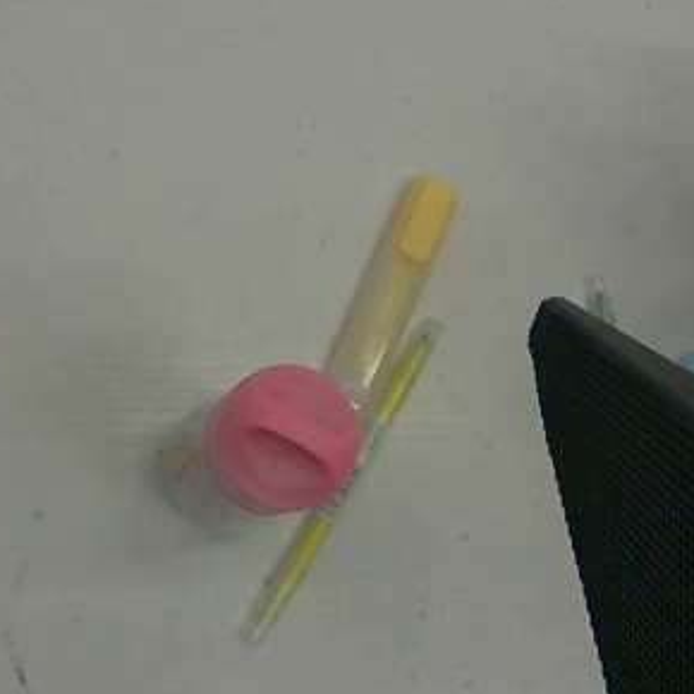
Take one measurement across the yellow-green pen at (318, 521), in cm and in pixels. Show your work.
Physical span ~ 15.3 cm
Endpoints: (248, 641), (436, 321)
Span in the image = sqrt((436 - 248)**2 + (641 - 321)**2) = 371 px
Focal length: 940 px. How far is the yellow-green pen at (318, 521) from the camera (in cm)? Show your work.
Distance from the camera = focal length * physical span / span in the image = 940 * 15.3 / 371 = 38.8 cm
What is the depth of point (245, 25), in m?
0.450
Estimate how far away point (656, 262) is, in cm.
45.9
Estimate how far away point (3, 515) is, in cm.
35.1
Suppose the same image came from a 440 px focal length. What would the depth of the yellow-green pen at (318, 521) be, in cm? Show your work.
Distance from the camera = focal length * physical span / span in the image = 440 * 15.3 / 371 = 18.1 cm
